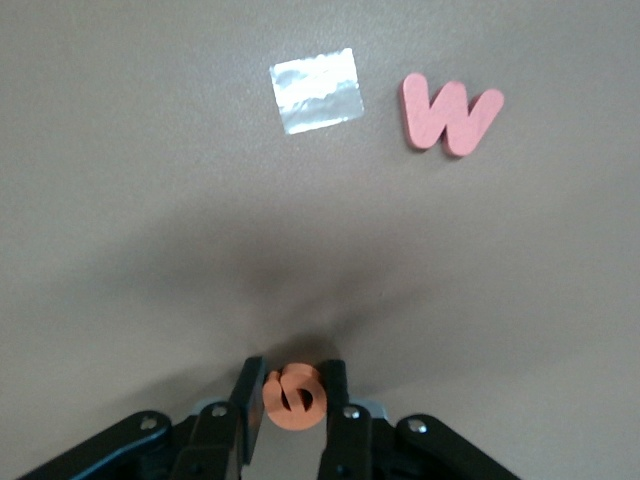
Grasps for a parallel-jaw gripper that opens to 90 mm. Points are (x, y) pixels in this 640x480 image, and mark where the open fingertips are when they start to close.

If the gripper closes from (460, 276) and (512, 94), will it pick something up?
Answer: No

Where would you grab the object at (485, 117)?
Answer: [[428, 183], [456, 57]]

